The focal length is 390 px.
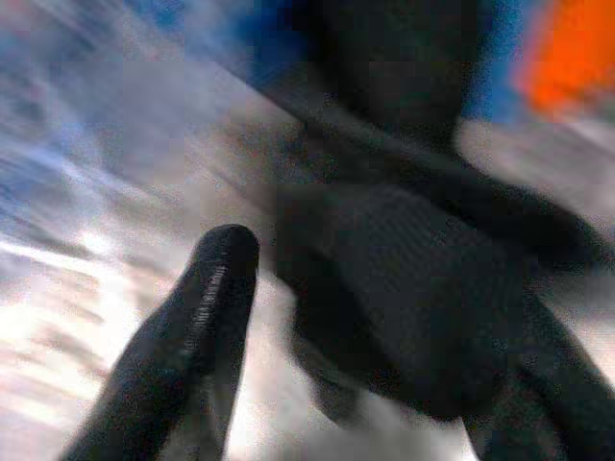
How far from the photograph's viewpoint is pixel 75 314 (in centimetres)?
91.5

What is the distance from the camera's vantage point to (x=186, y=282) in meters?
0.071

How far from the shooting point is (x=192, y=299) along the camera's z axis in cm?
6.6

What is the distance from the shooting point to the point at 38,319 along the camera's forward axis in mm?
922

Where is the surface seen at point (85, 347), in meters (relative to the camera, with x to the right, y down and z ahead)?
(-0.506, 0.266, 0.878)

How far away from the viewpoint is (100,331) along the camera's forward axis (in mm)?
889

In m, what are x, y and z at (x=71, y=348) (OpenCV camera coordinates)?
(-0.538, 0.269, 0.880)

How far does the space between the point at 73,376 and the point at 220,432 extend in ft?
3.209

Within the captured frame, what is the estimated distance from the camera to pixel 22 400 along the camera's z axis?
844 millimetres

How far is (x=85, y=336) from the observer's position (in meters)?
0.888

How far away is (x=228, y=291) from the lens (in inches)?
2.78

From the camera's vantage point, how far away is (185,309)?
0.209 ft

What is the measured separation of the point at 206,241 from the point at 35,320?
1063 millimetres

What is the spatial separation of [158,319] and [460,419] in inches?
2.18

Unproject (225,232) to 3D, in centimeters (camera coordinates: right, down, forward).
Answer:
(-2.0, 0.1, 9.4)

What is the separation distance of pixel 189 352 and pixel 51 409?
100.2cm
